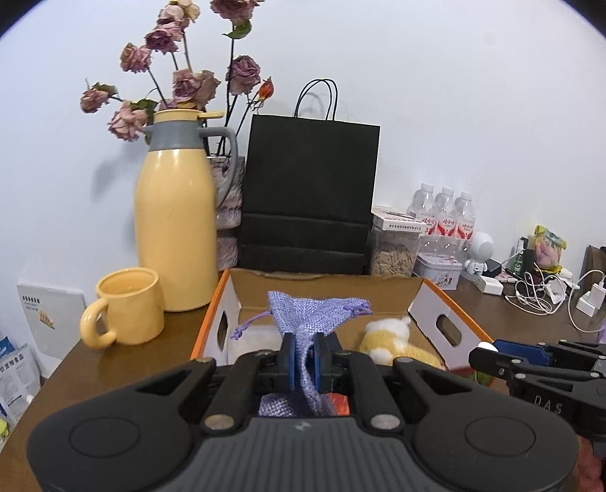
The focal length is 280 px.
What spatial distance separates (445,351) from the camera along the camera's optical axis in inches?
13.91

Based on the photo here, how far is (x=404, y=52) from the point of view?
50.1cm

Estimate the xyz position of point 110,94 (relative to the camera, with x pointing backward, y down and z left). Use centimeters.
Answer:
(-37.7, -35.9, 38.9)

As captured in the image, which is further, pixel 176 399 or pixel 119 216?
pixel 119 216

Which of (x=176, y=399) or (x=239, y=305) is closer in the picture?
(x=176, y=399)

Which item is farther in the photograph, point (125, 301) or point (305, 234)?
point (305, 234)

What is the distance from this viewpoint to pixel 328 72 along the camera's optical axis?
527 millimetres

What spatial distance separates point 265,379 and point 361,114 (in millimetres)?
644

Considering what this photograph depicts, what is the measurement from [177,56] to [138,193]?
42.5 centimetres

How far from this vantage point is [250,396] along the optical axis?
0.074 m

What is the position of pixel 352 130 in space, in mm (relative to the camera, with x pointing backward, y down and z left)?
(-485, -273, -94)

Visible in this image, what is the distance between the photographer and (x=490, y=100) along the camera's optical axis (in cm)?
54.2

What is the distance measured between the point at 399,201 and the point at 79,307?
1.024 m

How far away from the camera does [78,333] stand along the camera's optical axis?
0.745 meters

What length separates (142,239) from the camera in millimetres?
378

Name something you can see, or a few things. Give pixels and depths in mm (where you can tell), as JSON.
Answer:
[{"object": "purple pouch", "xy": [314, 314]}, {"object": "black bag", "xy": [309, 193], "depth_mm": 533}, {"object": "yellow jug", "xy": [174, 231], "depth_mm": 377}, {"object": "yellow mug", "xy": [127, 306], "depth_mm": 305}, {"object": "box", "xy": [325, 287], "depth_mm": 442}]

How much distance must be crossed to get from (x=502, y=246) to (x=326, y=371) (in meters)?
0.871

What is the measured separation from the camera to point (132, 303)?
30.9 centimetres
